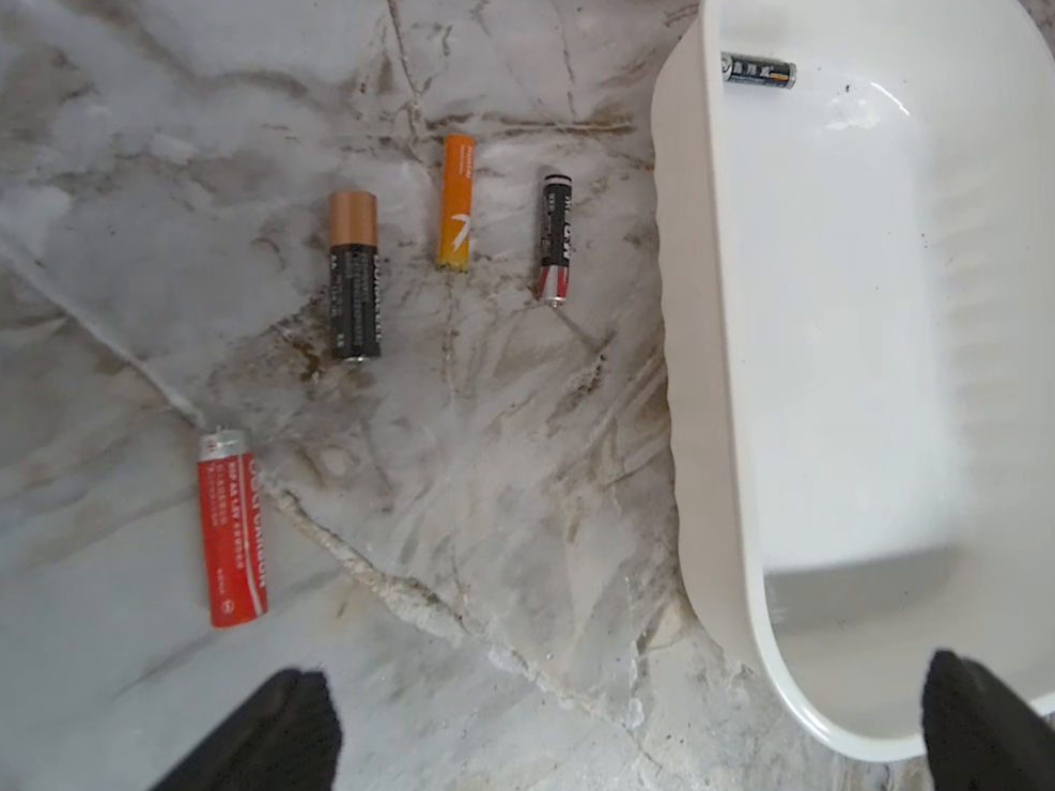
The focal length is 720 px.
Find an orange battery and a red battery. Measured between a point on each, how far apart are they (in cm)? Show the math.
Orange battery: at (453, 243), depth ≈ 23.3 cm
Red battery: at (232, 531), depth ≈ 19.4 cm
Offset in the image plane ≈ 9.0 cm
Depth offset = 23.3 - 19.4 = 3.9 cm
Straight-line distance = √(offset in the image plane² + depth offset²) = √(9.0² + 3.9²) = 9.8 cm
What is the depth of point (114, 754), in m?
0.183
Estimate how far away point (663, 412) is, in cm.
26.2
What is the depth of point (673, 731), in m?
0.242
